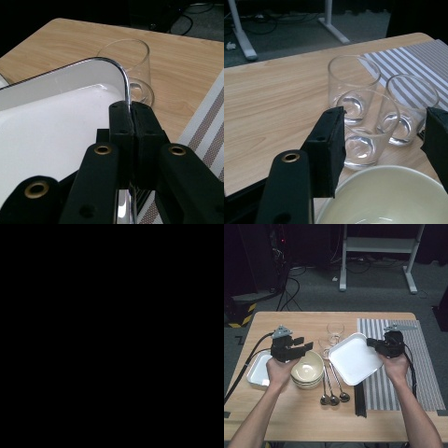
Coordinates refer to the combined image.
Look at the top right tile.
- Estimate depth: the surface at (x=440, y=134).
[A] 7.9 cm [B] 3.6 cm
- [A] 7.9 cm
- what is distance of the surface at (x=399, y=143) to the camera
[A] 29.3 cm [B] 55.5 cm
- [A] 29.3 cm
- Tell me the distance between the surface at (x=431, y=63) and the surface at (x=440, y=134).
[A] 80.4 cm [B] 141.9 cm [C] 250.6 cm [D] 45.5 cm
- [D] 45.5 cm
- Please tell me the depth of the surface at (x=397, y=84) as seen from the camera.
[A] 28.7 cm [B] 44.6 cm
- [A] 28.7 cm
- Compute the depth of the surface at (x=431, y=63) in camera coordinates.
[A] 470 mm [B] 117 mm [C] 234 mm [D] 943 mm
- [A] 470 mm
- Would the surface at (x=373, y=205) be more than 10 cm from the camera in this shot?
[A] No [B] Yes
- [B] Yes
